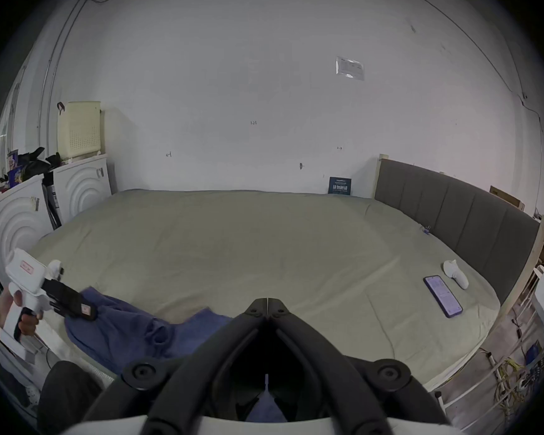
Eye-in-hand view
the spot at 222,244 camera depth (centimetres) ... 55.7
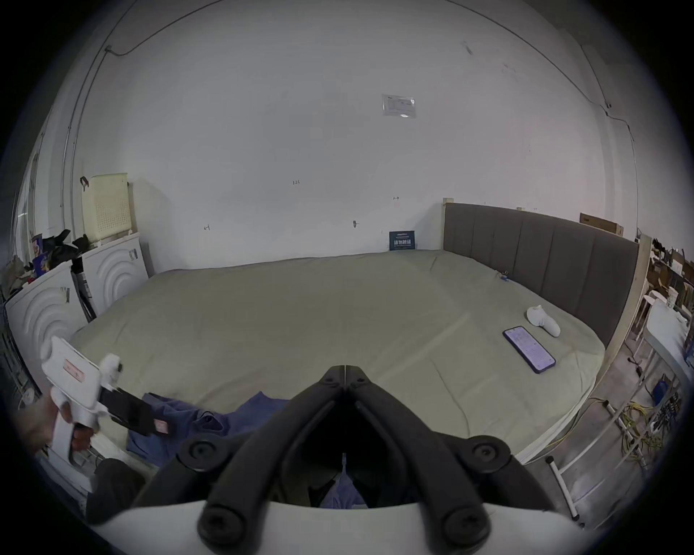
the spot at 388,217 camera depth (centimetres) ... 124.2
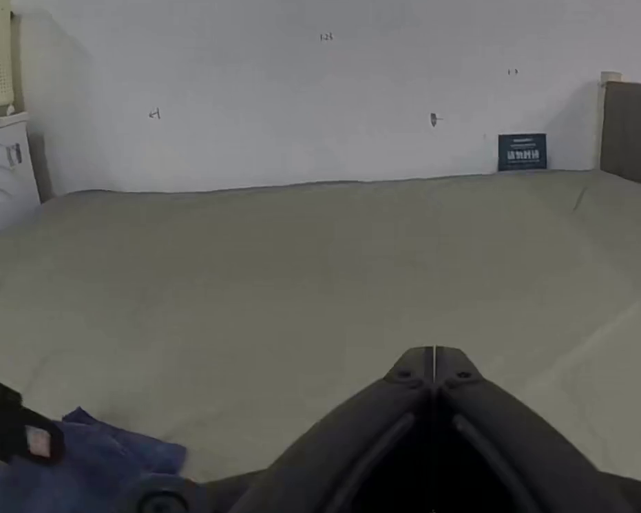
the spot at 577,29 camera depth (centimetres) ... 92.8
